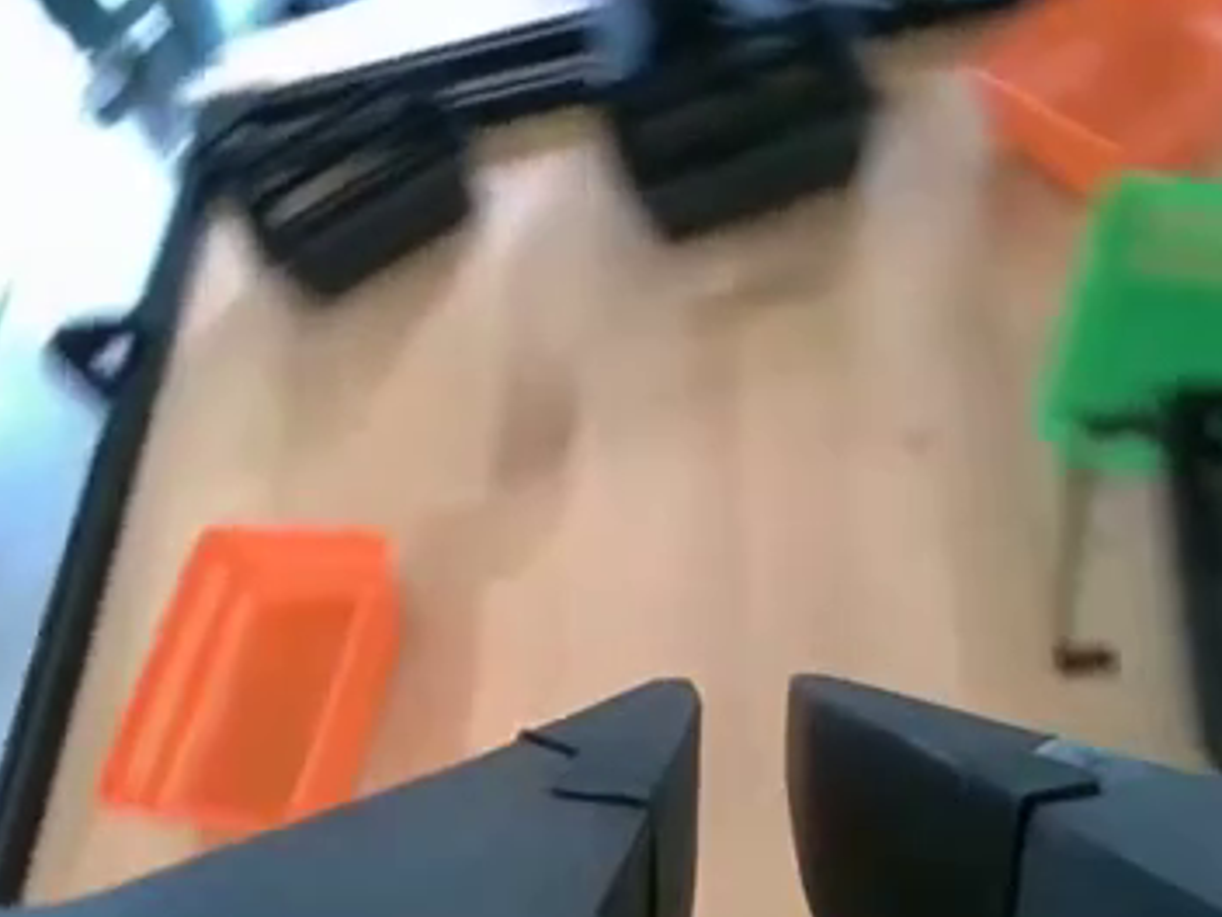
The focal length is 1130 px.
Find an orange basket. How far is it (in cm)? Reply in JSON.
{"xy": [248, 727], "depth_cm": 60.7}
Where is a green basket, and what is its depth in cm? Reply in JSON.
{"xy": [1213, 296], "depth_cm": 56.4}
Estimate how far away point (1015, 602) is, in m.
0.520
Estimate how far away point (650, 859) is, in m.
0.071
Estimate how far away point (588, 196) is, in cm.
75.1
